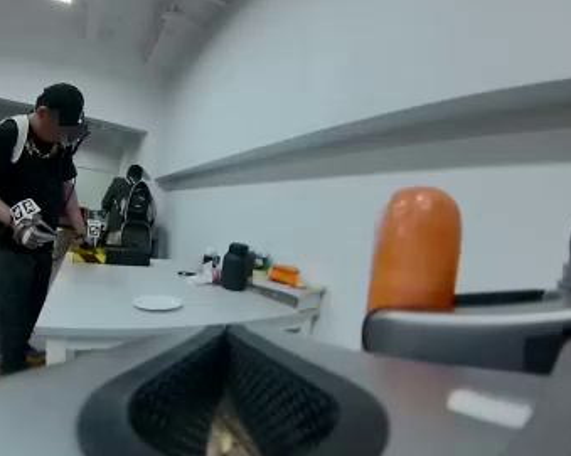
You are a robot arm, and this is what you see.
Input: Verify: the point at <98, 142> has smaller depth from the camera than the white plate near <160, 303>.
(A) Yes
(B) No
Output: (B)
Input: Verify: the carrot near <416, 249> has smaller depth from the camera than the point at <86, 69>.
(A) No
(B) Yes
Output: (B)
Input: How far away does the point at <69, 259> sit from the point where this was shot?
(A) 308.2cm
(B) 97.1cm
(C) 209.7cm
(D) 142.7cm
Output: (B)
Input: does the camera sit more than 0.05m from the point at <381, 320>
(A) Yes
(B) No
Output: (A)
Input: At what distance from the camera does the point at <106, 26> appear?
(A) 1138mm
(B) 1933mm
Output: (B)
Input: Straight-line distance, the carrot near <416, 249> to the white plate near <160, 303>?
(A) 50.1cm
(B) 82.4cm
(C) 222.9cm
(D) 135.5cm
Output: (B)
